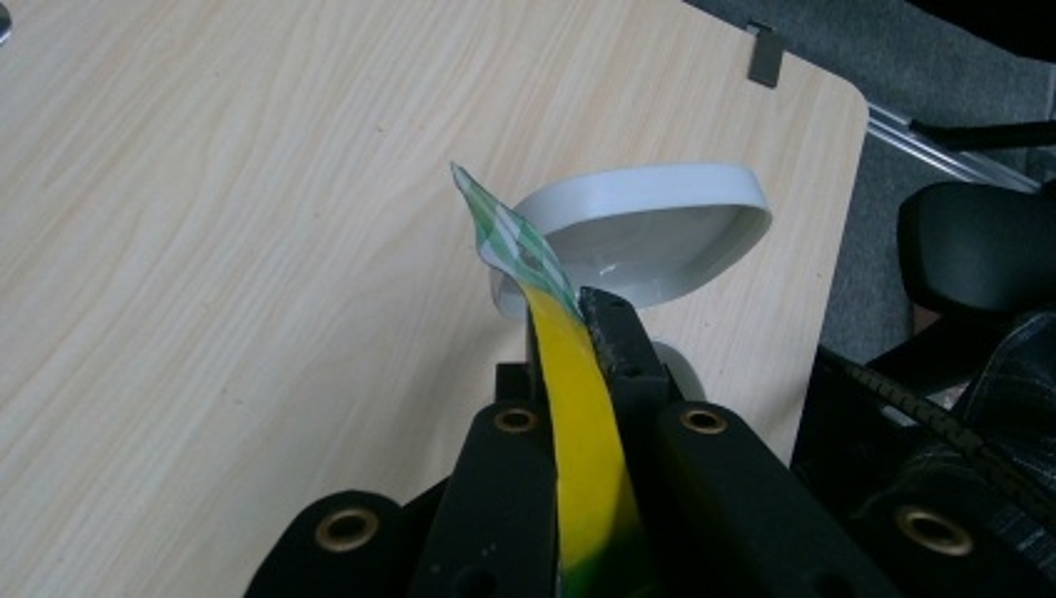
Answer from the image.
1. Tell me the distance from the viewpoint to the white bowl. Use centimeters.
About 16.0 cm from the camera.
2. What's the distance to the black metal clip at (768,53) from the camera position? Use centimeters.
It's 38.5 cm away.
